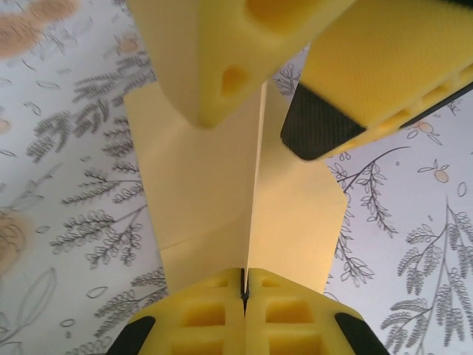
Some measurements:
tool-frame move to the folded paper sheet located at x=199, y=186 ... left by 0.8 in, then up by 0.3 in, then forward by 2.1 in
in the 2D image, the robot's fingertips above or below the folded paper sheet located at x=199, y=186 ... below
